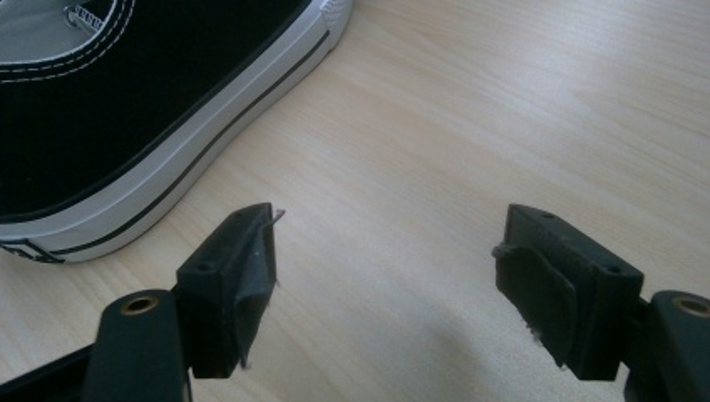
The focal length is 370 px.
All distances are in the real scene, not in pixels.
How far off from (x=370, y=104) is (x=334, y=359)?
13.0 centimetres

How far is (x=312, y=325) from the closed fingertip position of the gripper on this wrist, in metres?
0.054

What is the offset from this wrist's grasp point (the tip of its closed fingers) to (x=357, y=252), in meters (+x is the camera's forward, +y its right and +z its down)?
(0.041, -0.007, 0.015)

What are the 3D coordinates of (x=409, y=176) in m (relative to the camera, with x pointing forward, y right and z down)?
(0.173, 0.026, -0.011)

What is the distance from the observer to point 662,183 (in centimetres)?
16.6

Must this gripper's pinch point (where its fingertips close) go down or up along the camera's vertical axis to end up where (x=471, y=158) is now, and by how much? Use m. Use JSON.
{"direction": "up", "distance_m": 0.027}

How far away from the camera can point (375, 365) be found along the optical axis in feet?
0.425

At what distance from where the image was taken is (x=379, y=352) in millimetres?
132

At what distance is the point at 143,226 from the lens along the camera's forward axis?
15.8 cm

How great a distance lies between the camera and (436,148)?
0.595 ft

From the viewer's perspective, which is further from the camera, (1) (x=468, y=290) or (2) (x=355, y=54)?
(2) (x=355, y=54)

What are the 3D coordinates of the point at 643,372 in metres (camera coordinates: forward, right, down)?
(0.064, 0.051, 0.030)

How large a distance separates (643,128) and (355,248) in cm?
16.0

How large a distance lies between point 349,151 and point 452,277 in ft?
0.256

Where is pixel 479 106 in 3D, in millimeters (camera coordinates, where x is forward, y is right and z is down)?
(196, 68, -51)

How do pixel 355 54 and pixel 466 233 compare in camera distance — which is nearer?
pixel 466 233

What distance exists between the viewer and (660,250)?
0.149m

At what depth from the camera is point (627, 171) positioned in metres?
0.170

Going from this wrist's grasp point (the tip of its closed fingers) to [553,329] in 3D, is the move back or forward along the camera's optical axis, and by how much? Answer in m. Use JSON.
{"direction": "back", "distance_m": 0.035}

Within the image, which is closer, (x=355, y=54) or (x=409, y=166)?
(x=409, y=166)

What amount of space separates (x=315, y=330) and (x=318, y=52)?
15.3 cm

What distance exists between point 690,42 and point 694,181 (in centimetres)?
10.7

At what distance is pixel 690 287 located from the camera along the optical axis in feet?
0.462

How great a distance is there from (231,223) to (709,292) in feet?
0.579

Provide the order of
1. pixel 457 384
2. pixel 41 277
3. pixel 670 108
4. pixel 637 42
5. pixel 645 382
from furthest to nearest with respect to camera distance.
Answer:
pixel 637 42, pixel 670 108, pixel 41 277, pixel 457 384, pixel 645 382

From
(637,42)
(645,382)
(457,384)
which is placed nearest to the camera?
(645,382)

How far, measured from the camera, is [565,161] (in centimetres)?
17.4
